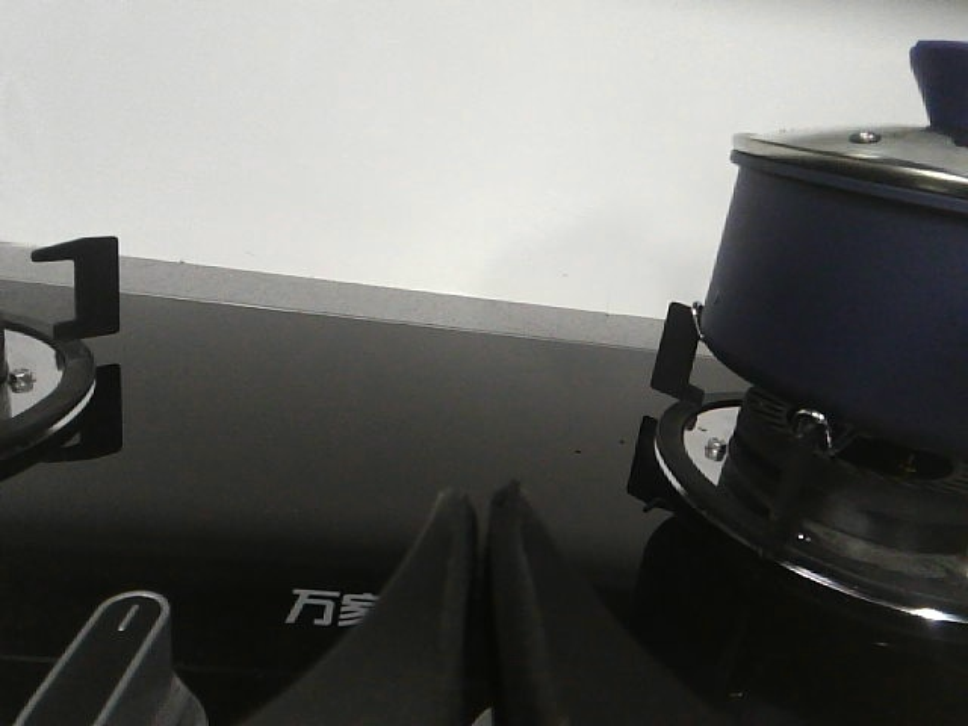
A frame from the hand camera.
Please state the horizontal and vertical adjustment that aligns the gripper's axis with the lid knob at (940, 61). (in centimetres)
Right: 17 centimetres; up: 7 centimetres.
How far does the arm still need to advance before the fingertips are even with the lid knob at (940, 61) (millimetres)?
192 millimetres.
